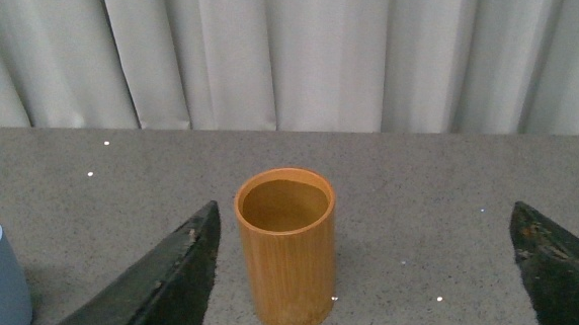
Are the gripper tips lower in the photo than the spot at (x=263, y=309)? No.
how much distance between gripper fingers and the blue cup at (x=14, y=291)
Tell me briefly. From the fingertips, the distance to the blue cup at (x=14, y=291) comes to 398 millimetres.
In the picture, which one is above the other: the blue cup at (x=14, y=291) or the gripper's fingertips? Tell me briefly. In the picture, the gripper's fingertips are above the blue cup at (x=14, y=291).
